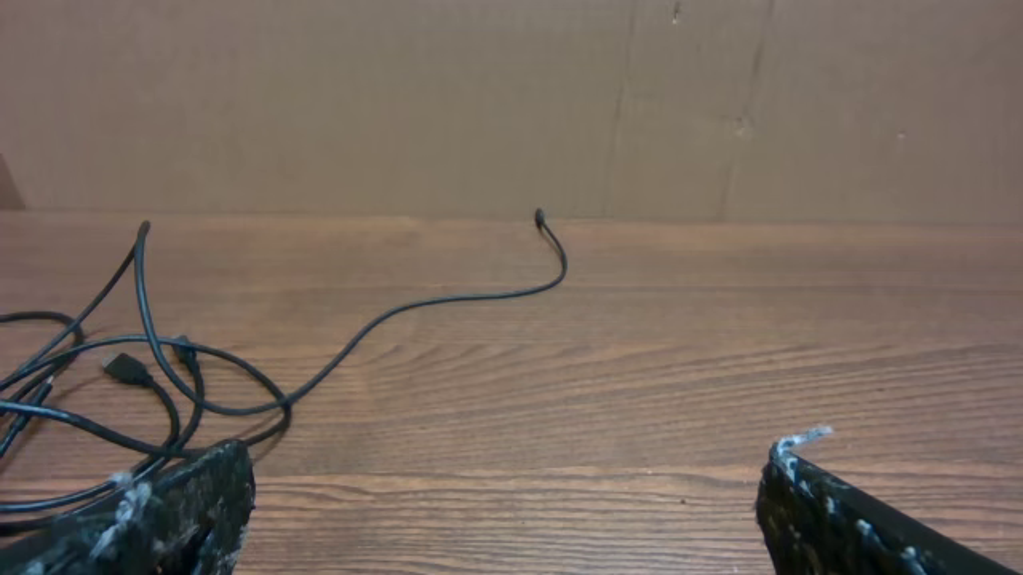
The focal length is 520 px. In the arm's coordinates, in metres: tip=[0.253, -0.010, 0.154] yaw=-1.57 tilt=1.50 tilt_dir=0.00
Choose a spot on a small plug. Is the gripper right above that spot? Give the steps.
Small plug: at (122, 366)
Spot straight below the gripper: below the picture
Offset right in the picture ≈ -0.262 m
Offset up in the picture ≈ 0.215 m
Picture right, in the arm's axes = (cos(yaw), sin(yaw)) = (cos(-1.57), sin(-1.57)) = (0.001, -1.000)
Picture up, in the arm's axes = (-sin(yaw), cos(yaw)) = (1.000, 0.001)
Move = offset right × picture right + offset up × picture up = -0.262 × (0.001, -1.000) + 0.215 × (1.000, 0.001) = (0.215, 0.262) m
New position = tip + move = (0.253, -0.010) + (0.215, 0.262) = (0.468, 0.252) m
Distance to move = √(0.215² + 0.262²) = 0.339 m
Lined up (within 0.02 m)? 0.339 ≥ 0.02, so no
